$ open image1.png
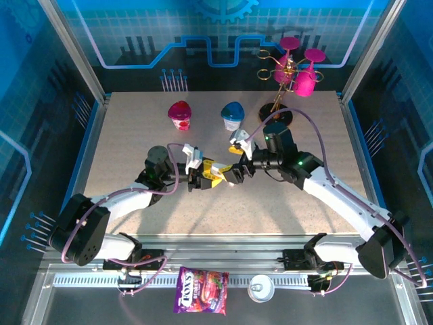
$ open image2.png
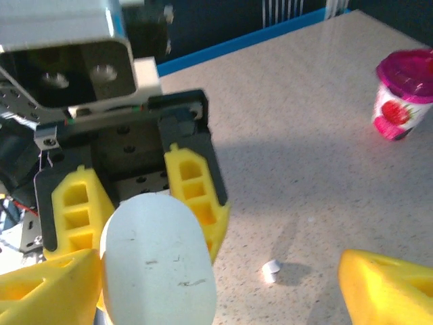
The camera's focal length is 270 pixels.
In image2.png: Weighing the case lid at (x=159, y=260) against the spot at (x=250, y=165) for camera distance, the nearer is the case lid at (x=159, y=260).
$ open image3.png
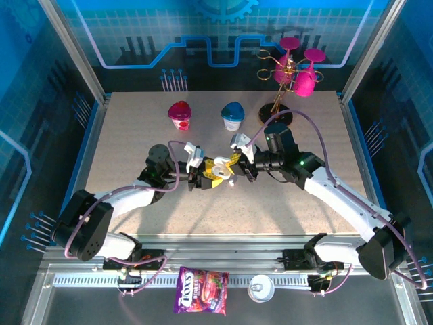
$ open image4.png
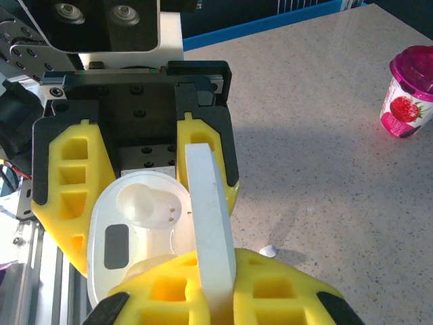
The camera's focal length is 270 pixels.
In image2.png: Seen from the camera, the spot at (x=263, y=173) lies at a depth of 417 millimeters.
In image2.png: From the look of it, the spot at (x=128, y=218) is 96 millimeters from the camera.
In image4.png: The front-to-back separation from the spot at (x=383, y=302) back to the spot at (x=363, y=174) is 95 millimeters.
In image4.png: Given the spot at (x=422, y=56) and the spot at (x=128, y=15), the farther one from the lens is the spot at (x=422, y=56).
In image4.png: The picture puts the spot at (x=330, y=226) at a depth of 342 millimeters.
